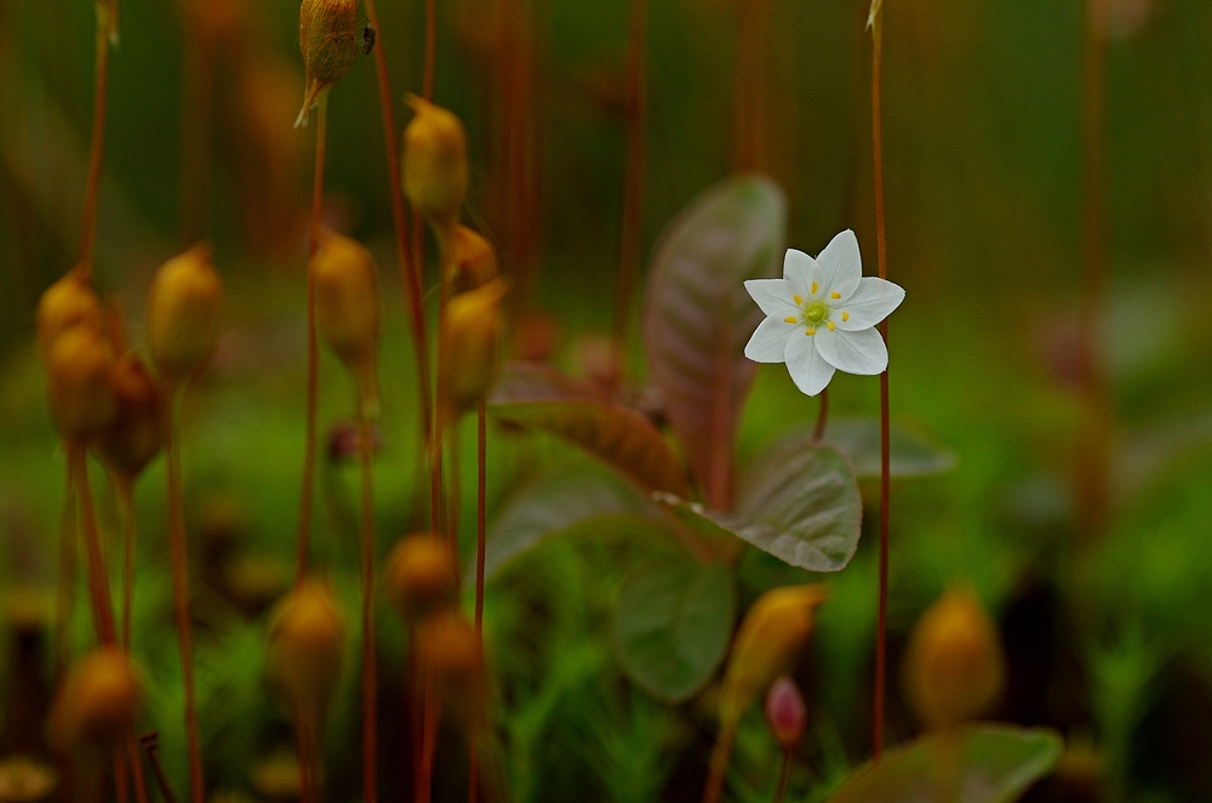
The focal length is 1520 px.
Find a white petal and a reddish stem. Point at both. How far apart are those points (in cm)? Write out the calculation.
White petal: at (853, 351), depth: about 13.5 cm
Reddish stem: at (884, 383), depth: about 13.2 cm
Offset across the image: about 0.4 cm
Depth offset = 13.5 - 13.2 = 0.3 cm
Straight-line distance = sqrt(offset across the image^2 + depth offset^2) = sqrt(0.4^2 + 0.3^2) = 0.5 cm
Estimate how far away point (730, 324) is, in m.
0.196
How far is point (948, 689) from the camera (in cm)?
11.3
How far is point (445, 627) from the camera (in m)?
0.113
